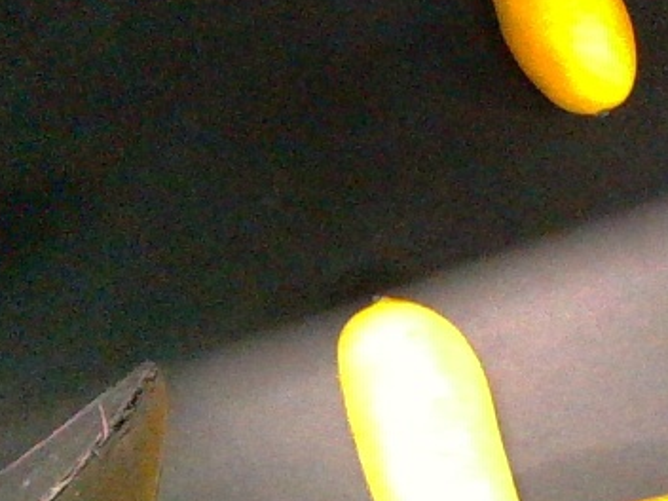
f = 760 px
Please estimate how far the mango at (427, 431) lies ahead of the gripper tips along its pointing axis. About 0.139 m.
